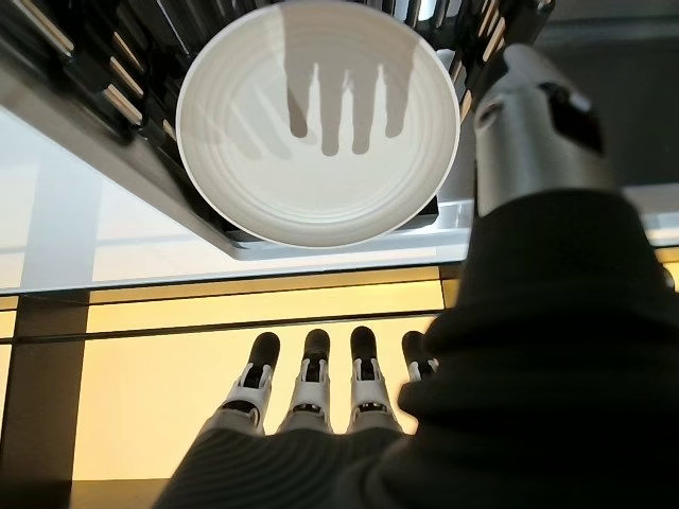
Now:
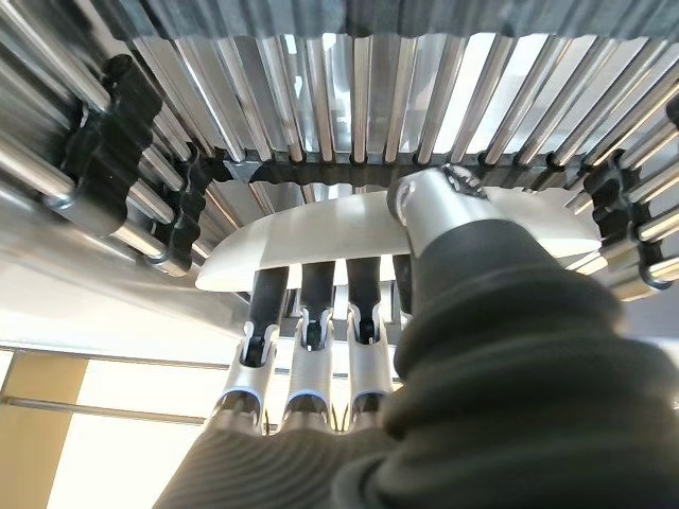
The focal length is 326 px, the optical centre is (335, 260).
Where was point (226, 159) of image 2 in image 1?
[177, 53]
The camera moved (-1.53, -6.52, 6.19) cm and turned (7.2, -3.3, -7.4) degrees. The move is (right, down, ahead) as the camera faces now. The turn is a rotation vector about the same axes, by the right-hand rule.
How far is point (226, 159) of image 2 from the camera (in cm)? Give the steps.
Match in image 1: (177, 53)
Lens distortion: small
Corrected for the turn = (177, 53) rotated by (-7.2, 3.3, 7.4) degrees = (232, 95)
Shift in y = 95 - 159 = -64 px
Pixels from centre = 95 - 260 = -165 px
Depth = (focal length × move down - pixels from centre × move ahead) / shift = (326 × (-6.52) - (-165) × 6.19) / (-64) = (-2125.52 - (-1021.35)) / (-64) = -1104.17 / (-64) = 17.3 cm
